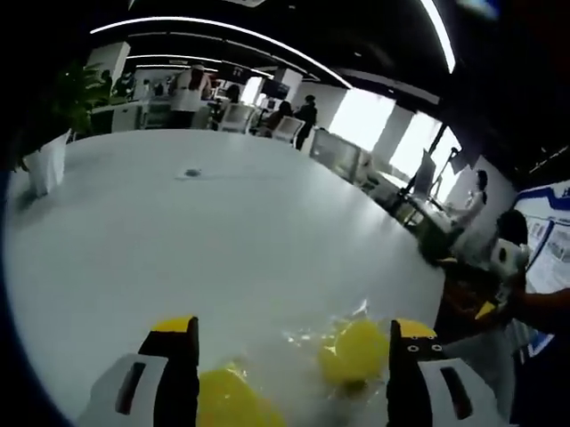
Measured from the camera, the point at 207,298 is 19 cm away.
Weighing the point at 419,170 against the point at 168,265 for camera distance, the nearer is the point at 168,265.
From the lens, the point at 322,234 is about 40 cm away.
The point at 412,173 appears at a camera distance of 363 cm.
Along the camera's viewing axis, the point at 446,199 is 298 cm out.
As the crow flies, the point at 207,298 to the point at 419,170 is 91 cm.
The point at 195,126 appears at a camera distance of 222 cm.
